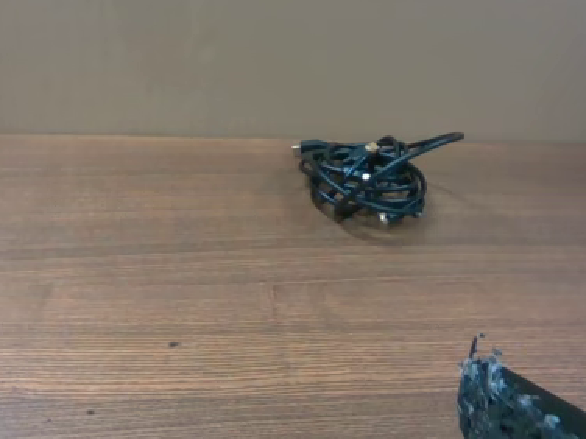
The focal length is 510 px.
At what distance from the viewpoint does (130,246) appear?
403 millimetres

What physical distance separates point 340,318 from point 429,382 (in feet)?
0.231

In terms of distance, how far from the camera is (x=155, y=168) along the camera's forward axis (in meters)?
0.520

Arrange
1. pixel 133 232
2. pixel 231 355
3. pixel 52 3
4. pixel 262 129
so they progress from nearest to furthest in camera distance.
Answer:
pixel 231 355
pixel 133 232
pixel 52 3
pixel 262 129

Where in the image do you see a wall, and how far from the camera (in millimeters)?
(195, 13), 533 millimeters

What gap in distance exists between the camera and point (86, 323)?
1.068 feet

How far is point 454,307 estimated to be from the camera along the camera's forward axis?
39.3cm

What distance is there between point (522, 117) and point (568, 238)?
244mm

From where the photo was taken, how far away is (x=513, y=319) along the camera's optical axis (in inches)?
15.38

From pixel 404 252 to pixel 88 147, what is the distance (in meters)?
0.356

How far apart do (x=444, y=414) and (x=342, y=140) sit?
405 mm

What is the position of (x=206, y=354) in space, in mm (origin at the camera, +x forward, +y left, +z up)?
(319, 55, -85)

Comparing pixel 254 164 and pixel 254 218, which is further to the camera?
pixel 254 164

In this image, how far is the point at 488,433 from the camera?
0.305ft

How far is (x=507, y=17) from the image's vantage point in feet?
2.005

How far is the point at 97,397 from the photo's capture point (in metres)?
0.280

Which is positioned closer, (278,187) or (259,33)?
(278,187)

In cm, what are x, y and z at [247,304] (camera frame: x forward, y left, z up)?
(36.5, 3.4, -6.1)
